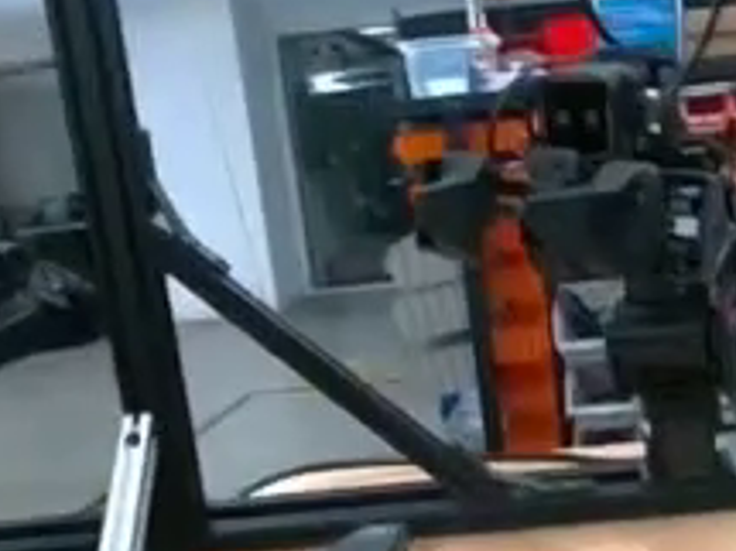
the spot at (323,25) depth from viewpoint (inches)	214
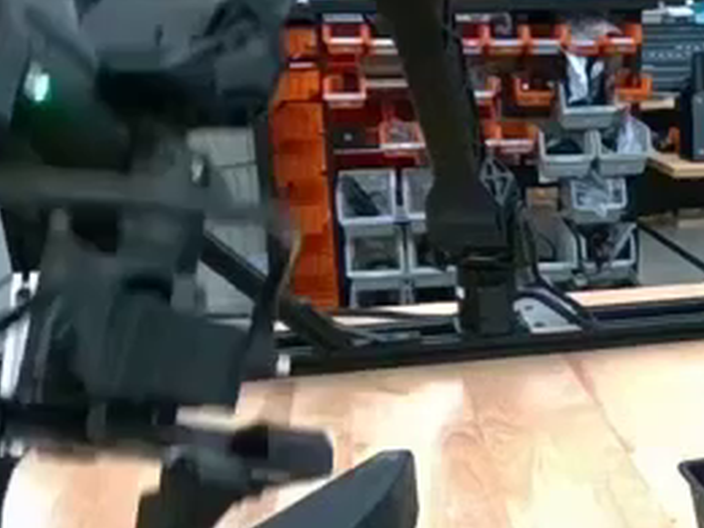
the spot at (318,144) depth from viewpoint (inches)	105
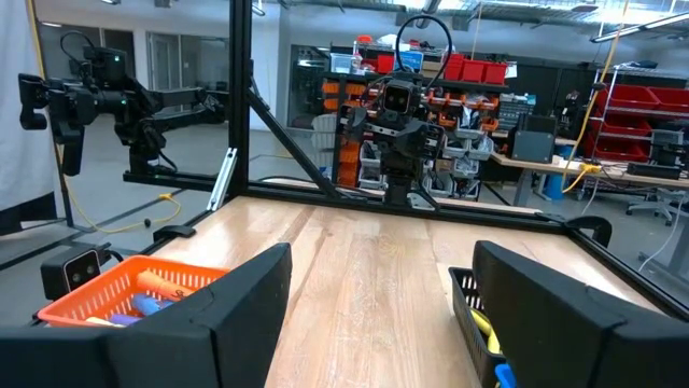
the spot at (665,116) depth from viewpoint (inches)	150
